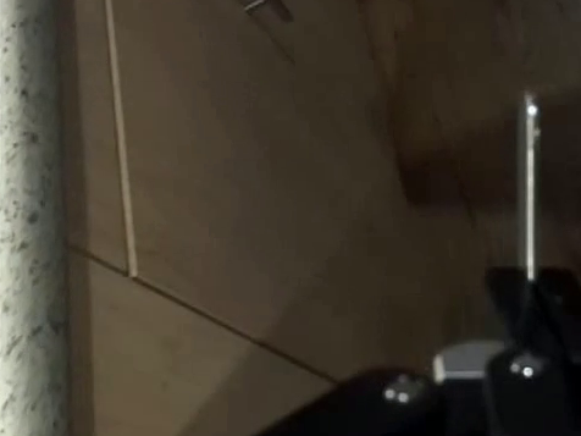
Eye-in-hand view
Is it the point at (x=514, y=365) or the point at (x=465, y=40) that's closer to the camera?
point at (x=514, y=365)
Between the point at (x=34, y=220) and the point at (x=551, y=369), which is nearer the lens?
point at (x=551, y=369)
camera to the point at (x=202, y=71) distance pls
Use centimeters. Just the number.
69.1
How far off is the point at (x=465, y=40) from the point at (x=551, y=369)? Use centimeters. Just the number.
129.6
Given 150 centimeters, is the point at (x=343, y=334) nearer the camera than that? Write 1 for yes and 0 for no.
1
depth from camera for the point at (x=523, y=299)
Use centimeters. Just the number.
15.2
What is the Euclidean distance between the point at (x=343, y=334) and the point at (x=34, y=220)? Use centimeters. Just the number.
41.4
